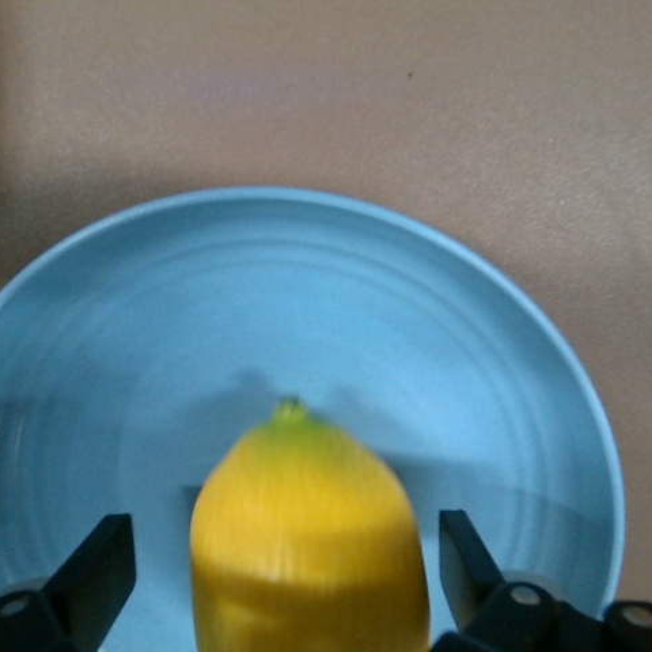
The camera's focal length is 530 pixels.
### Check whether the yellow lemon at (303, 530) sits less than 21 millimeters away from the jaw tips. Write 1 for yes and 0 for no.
0

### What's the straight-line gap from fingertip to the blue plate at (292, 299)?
It's 7.0 centimeters.

